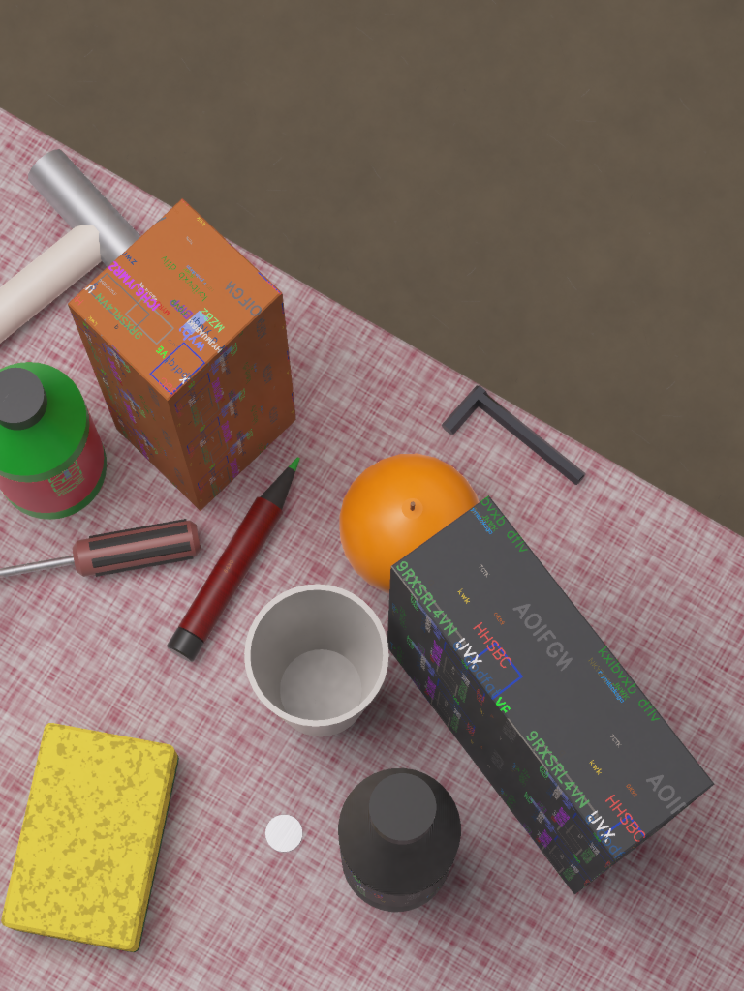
Question: What depth would a depth sensor at the camera report for the hammer located at [73, 250]? Report lengths in feet. Answer in a sentence.
Answer: The camera is separated from the hammer located at [73, 250] by 4.1 ft.

Question: What depth would a depth sensor at the camera report for pixel [172, 323]? Report lengths in feet. Answer in a sentence.
Answer: The camera is separated from pixel [172, 323] by 3.4 ft.

Question: What depth would a depth sensor at the camera report for the sponge located at [91, 837]? Report lengths in feet. Answer in a sentence.
Answer: The camera is separated from the sponge located at [91, 837] by 3.8 ft.

Question: What depth would a depth sensor at the camera report for the cup located at [317, 658]? Report lengths in feet. Answer in a sentence.
Answer: The camera is separated from the cup located at [317, 658] by 4.0 ft.

